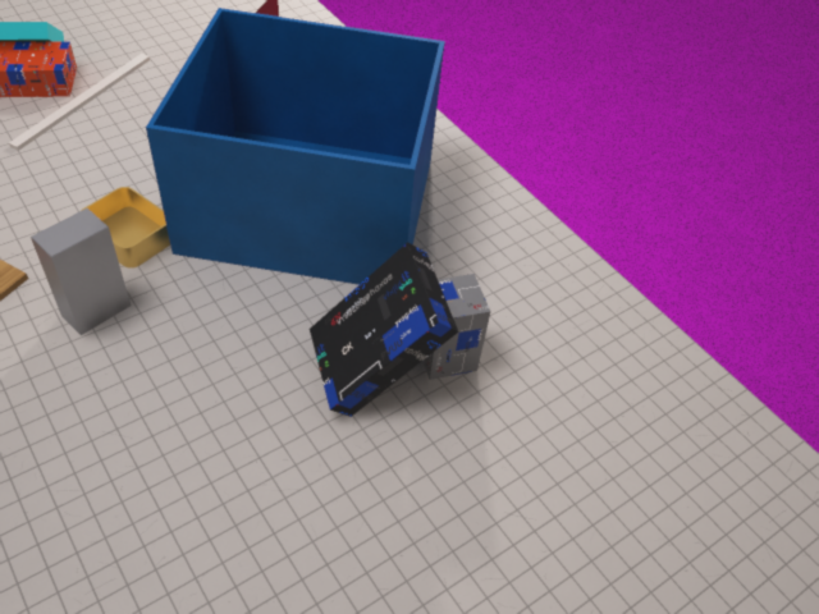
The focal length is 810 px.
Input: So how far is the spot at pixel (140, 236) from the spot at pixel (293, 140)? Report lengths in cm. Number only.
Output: 23.5
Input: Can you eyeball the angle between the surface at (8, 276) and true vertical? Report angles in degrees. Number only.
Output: 89
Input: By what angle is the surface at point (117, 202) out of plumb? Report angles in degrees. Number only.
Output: 1
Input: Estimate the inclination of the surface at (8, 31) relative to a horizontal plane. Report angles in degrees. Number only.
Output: 50
